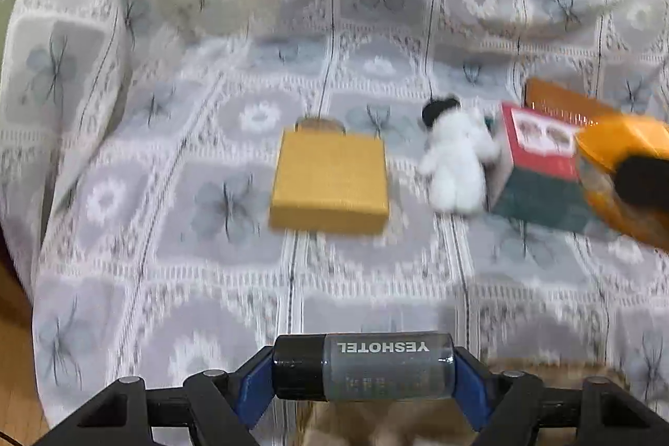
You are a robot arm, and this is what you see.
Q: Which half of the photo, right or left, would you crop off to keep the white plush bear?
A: left
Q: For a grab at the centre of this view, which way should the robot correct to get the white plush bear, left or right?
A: right
